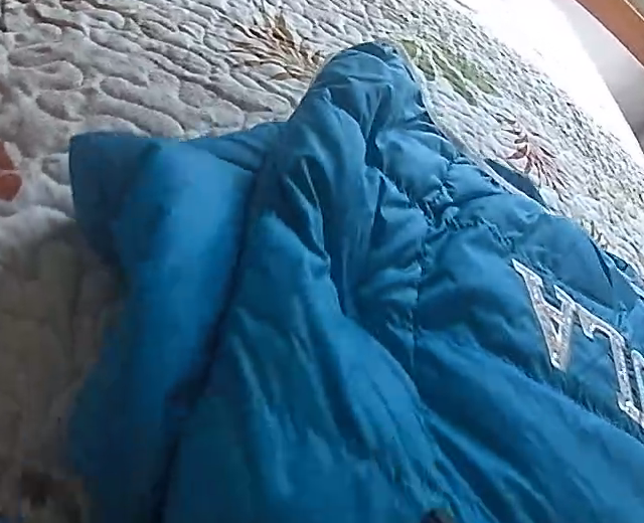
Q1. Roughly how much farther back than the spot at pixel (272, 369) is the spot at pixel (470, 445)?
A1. 25 mm

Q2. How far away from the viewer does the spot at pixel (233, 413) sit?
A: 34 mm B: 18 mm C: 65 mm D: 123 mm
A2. D

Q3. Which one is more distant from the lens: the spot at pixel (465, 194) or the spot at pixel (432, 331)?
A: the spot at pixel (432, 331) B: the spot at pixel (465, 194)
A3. B

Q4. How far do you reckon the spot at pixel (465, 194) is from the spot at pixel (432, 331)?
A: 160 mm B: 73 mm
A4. B

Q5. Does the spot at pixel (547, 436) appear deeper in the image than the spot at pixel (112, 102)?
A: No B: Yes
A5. A

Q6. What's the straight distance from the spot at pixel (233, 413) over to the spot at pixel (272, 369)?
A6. 13 mm

